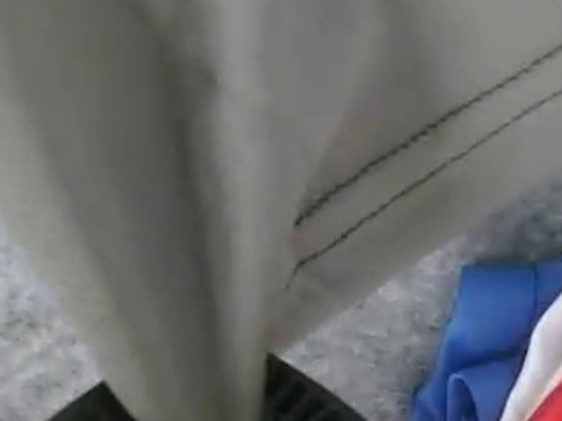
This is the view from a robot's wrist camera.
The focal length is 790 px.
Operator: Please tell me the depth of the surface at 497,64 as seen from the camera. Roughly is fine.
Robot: Roughly 16 cm
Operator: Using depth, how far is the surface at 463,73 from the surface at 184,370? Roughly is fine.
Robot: Roughly 8 cm
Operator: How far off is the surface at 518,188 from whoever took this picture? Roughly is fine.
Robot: Roughly 17 cm
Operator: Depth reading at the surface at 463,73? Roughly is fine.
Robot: Roughly 16 cm
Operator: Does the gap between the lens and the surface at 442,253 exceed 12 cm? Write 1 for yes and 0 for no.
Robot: 1
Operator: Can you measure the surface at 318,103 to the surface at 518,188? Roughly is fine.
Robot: Roughly 5 cm
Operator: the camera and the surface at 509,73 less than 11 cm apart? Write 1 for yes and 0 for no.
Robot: 0
